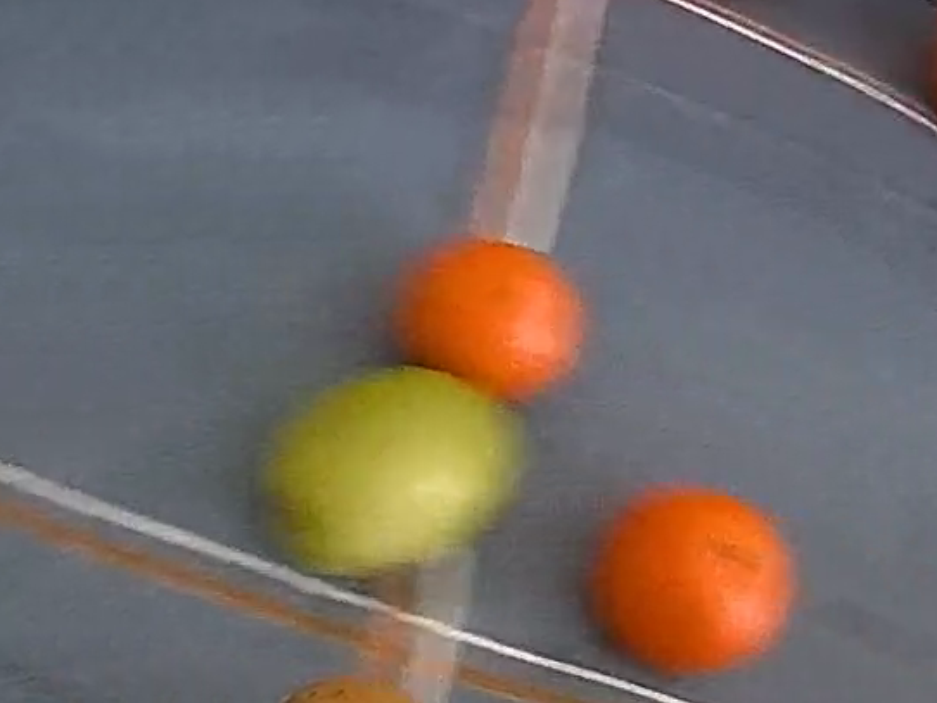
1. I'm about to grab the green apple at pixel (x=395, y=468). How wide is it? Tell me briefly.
Somewhere near 5.2 cm.
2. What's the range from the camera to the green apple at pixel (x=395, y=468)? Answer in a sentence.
The depth is 19.4 cm.
